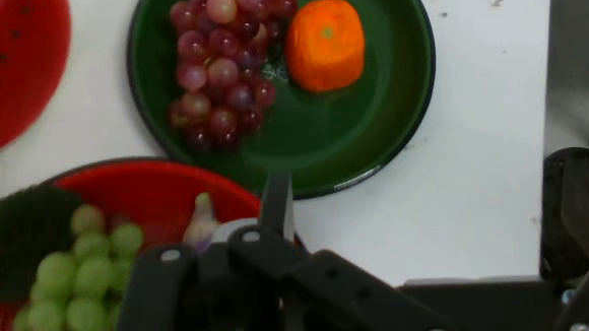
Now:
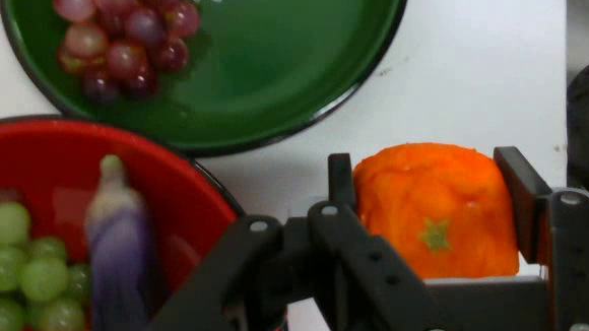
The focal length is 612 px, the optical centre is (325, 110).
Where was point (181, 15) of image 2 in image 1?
[264, 91]
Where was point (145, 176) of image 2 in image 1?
[228, 210]
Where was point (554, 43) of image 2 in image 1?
[535, 138]
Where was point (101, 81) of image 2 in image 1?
[200, 136]
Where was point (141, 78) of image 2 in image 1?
[228, 136]
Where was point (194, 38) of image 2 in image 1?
[268, 108]
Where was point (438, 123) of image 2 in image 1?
[446, 190]
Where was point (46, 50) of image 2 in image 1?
[158, 107]
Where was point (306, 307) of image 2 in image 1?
hidden
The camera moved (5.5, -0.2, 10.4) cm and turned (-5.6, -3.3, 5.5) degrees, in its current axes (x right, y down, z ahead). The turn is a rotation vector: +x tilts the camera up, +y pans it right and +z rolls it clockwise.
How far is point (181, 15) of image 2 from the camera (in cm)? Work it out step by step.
In image 1: (264, 91)
Lens distortion: small
With the camera's turn undone = (264, 91) rotated by (5.6, 3.3, -5.5) degrees = (295, 35)
Disparity in x = 295 − 181 = 114 px
Pixels from centre = 295 − 325 = -30 px
Depth = (focal length × move right − pixels from centre × move ahead) / disparity = (612 × 5.5 − (-30) × 10.4) / 114 = (3366 − (-312)) / 114 = 3678 / 114 = 32.3 cm
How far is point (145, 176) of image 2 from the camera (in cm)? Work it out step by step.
In image 1: (228, 210)
Lens distortion: small
With the camera's turn undone = (228, 210) rotated by (5.6, 3.3, -5.5) degrees = (272, 156)
Disparity in x = 272 − 145 = 127 px
Pixels from centre = 272 − 325 = -53 px
Depth = (focal length × move right − pixels from centre × move ahead) / disparity = (612 × 5.5 − (-53) × 10.4) / 127 = (3366 − (-551.2)) / 127 = 3917.2 / 127 = 30.8 cm
